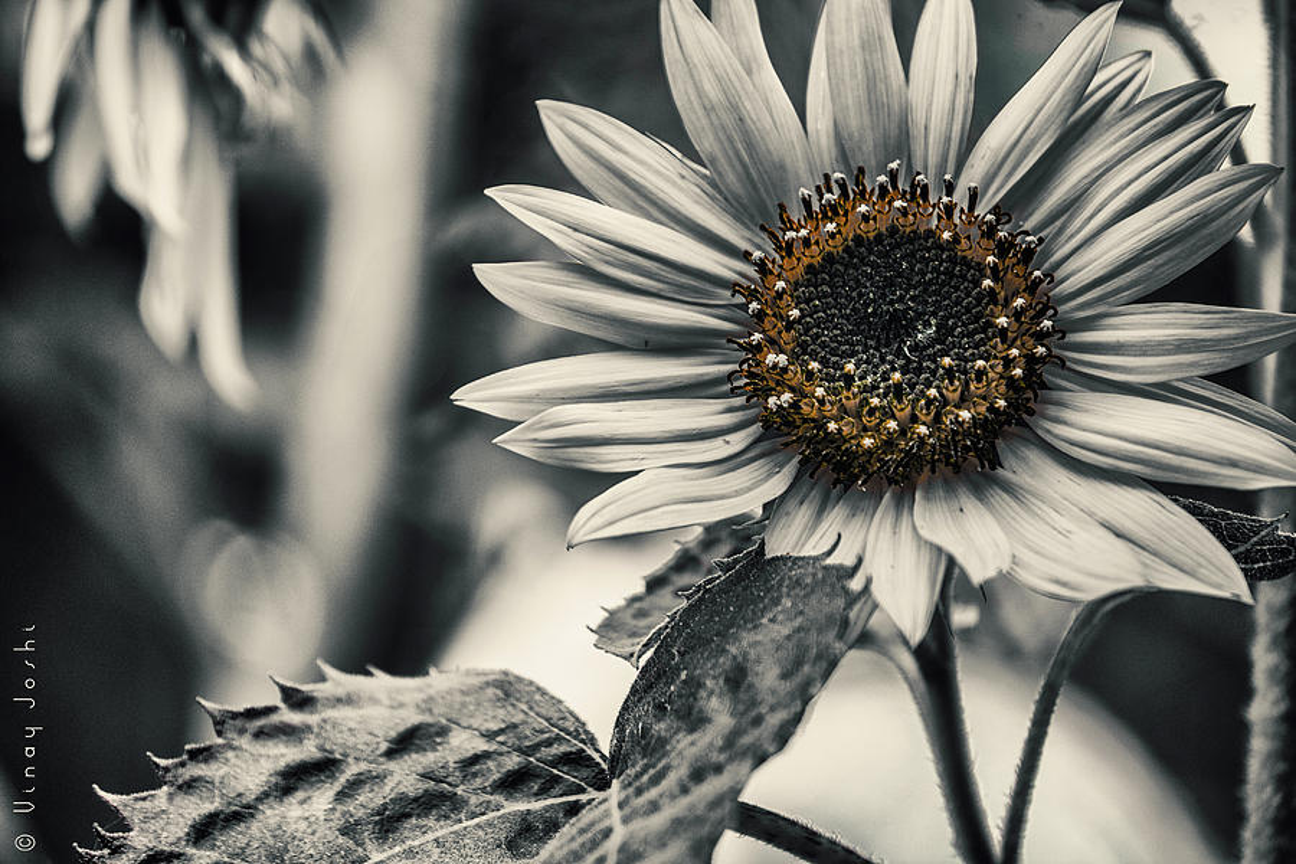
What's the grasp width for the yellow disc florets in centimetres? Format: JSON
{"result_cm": 4.1}
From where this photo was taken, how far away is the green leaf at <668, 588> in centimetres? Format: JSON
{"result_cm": 25.7}
